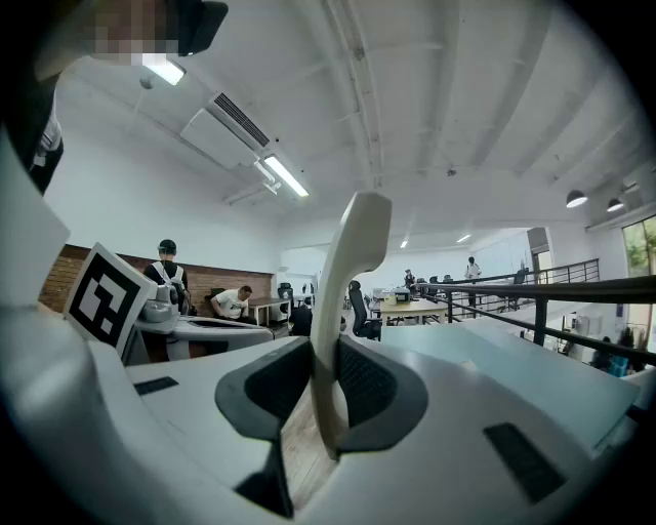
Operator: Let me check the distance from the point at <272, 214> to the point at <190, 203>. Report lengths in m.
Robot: 2.330
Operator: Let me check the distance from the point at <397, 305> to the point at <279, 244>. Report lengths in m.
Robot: 3.672
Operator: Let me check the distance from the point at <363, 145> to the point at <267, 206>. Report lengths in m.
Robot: 2.928
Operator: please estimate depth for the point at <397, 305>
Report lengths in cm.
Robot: 211.1
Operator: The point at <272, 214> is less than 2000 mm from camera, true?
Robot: No
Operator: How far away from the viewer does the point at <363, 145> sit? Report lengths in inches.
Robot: 95.4
